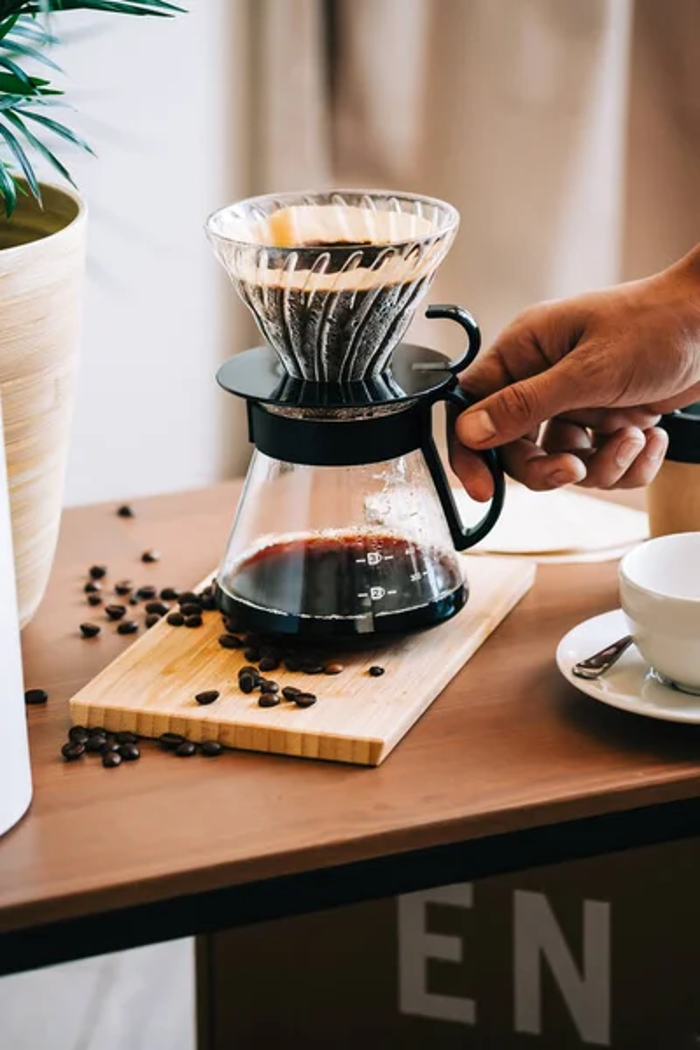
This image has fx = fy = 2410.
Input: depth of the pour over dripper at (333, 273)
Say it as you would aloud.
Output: one thousand ninety-one millimetres
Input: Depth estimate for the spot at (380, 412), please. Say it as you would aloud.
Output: one thousand one hundred twenty-nine millimetres
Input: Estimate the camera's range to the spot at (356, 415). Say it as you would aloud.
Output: one thousand one hundred twenty-four millimetres
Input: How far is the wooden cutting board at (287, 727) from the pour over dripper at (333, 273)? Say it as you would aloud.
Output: two hundred five millimetres
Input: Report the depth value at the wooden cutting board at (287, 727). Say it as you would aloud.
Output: one thousand seventy-four millimetres
